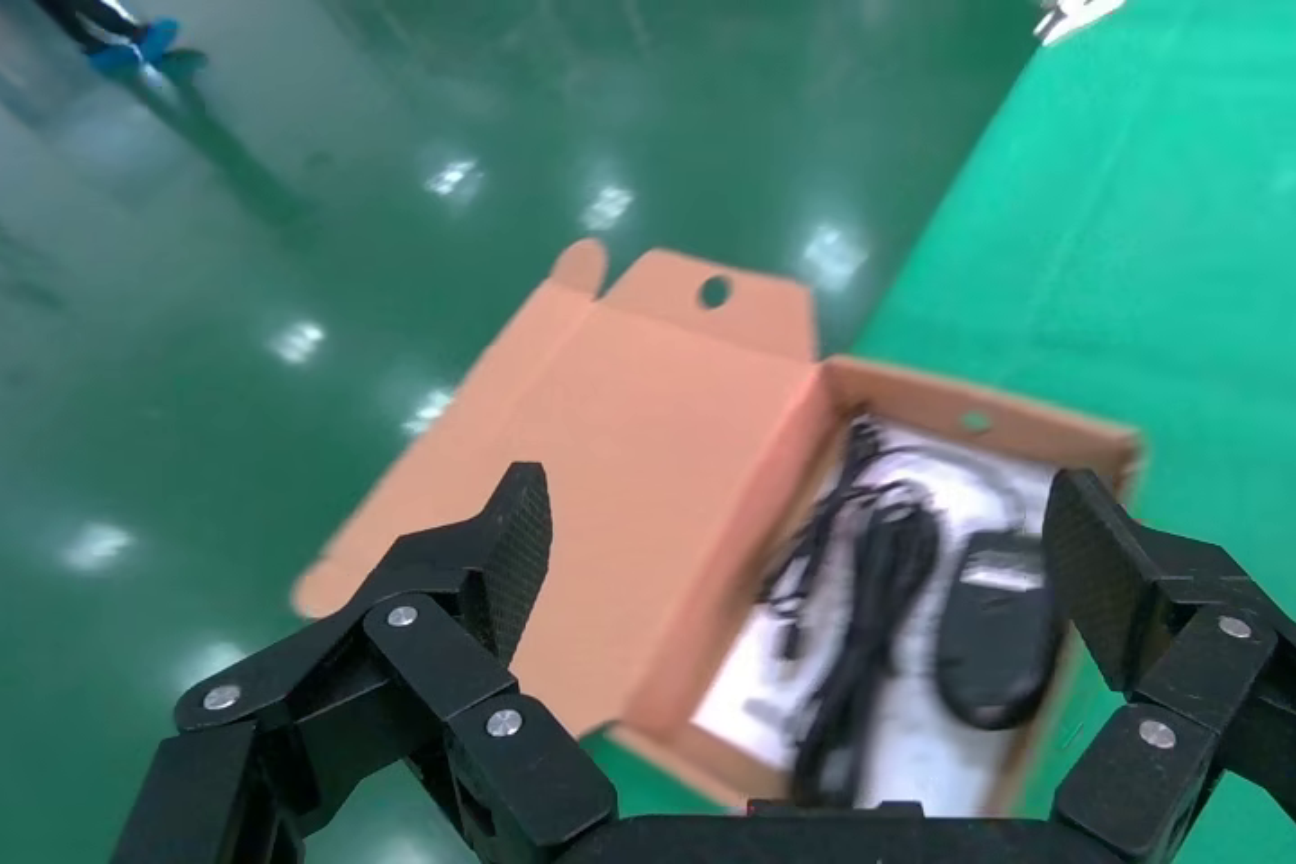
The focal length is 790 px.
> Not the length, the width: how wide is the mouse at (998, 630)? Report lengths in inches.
Around 2.0 inches
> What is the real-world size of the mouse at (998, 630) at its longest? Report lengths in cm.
Around 9.2 centimeters
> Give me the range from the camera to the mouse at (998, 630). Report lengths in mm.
Around 350 millimeters
